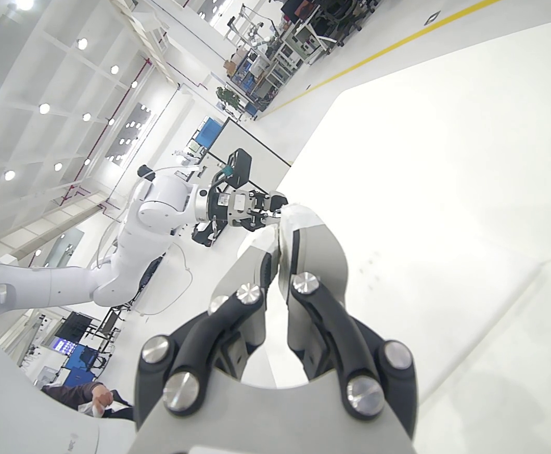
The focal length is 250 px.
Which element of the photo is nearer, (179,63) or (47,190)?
(47,190)

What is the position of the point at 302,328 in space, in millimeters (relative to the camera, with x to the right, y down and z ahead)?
(10, 37, 90)

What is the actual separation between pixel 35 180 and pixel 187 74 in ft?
13.643

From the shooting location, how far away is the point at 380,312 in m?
0.281

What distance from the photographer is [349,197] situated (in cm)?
44.0

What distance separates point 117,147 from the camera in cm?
569.0

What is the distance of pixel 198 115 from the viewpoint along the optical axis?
604.0 centimetres

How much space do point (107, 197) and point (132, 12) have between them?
12.695 feet

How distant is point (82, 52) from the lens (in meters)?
3.862

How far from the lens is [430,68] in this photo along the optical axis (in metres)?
0.434

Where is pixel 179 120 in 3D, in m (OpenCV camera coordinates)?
(-2.325, -2.658, 5.947)

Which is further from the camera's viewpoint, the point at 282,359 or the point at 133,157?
the point at 133,157

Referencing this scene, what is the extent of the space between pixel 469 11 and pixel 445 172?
8.140 ft

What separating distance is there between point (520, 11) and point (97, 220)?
7.067 metres

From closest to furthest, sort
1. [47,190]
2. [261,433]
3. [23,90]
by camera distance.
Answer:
1. [261,433]
2. [23,90]
3. [47,190]

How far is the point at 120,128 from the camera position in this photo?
18.526 feet

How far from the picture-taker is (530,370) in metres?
0.162

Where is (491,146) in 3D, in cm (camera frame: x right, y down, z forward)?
(24.0, -8.9, 26.9)

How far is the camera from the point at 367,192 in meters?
0.407

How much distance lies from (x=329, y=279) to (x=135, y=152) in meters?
6.891

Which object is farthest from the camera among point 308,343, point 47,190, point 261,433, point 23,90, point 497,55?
point 47,190

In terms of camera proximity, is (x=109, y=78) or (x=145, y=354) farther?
(x=109, y=78)

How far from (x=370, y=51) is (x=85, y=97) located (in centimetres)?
528.9
